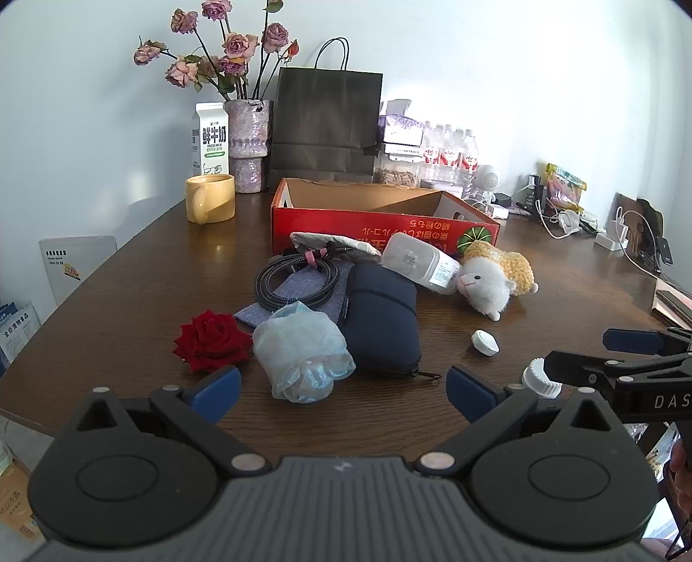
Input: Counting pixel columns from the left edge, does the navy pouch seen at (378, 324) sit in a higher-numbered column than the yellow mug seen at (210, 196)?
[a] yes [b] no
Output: [a] yes
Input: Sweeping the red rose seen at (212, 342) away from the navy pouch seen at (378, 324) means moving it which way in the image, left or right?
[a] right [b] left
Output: [b] left
